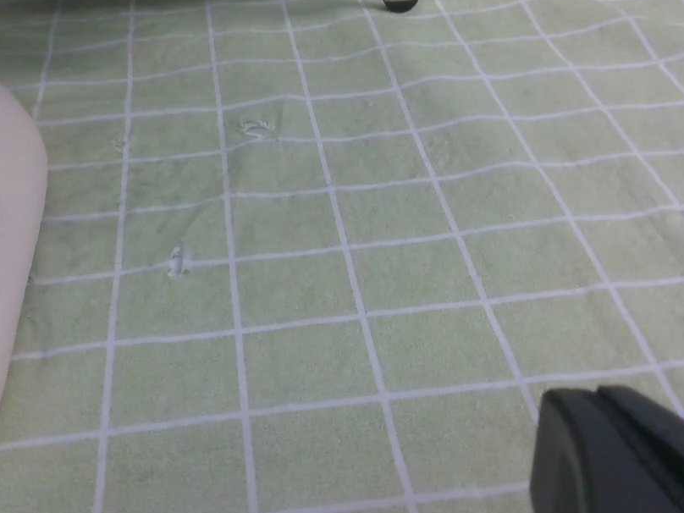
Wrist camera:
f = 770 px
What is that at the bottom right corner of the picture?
It's a dark, rounded object that looks like part of the gripper.

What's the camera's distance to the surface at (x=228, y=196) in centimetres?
35.1 cm.

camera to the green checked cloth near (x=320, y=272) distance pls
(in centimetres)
31.6 cm.

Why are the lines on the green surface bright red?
They aren't red; the lines are a pale whitish lavender.

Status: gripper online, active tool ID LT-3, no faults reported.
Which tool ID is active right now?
LT-3

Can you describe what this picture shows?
It shows a close view across a pale green surface with a grid of light lines and a few small grey marks, with a pale rounded object at the left edge and dark objects at the lower right and top.

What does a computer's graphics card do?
It produces the images that a computer shows on its screen.

